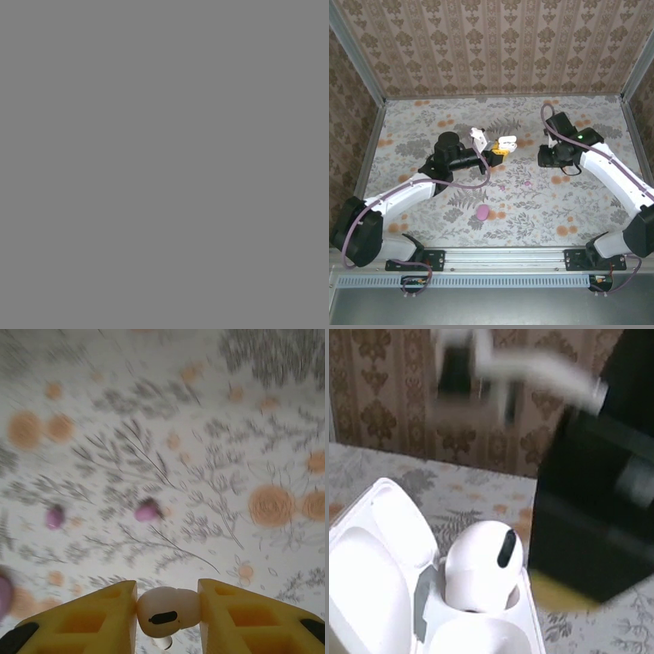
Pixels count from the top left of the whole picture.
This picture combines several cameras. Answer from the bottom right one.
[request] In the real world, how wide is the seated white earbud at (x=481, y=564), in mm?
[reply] 16
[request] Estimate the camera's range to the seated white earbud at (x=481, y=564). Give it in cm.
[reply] 8.5
